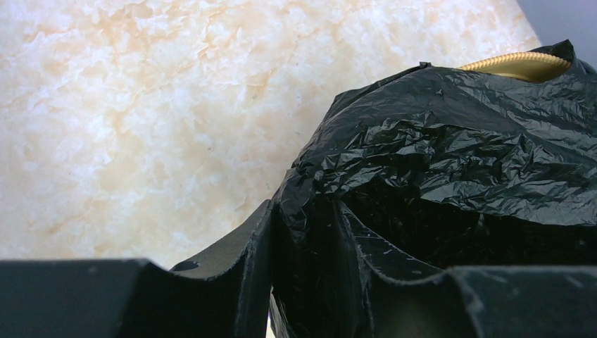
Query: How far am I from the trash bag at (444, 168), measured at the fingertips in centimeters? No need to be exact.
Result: Estimated at 7 centimetres.
